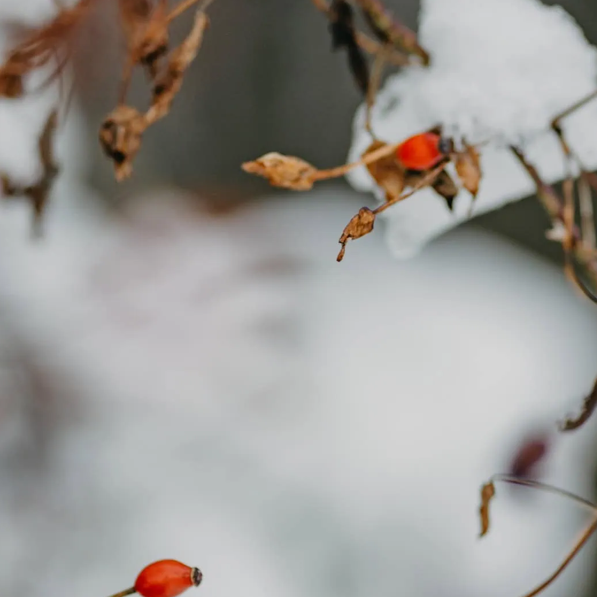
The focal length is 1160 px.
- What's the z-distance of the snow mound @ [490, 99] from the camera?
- 26.9 cm.
